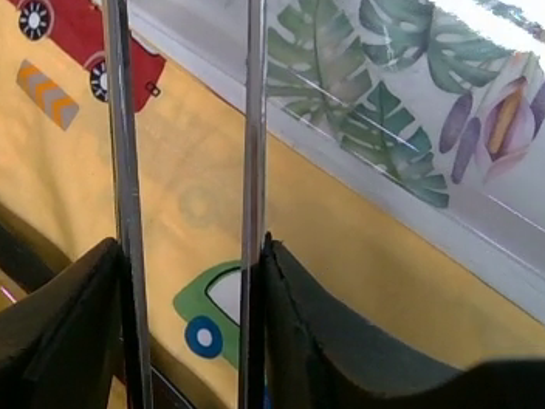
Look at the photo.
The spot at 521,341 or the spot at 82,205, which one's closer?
the spot at 521,341
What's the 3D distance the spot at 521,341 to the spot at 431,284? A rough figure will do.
approx. 0.04m
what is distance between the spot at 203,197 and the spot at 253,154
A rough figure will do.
approx. 0.03m
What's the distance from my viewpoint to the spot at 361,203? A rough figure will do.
approx. 0.24m
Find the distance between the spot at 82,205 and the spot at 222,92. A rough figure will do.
approx. 0.09m
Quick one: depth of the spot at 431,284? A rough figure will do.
approx. 0.24m
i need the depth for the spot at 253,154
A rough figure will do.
approx. 0.25m
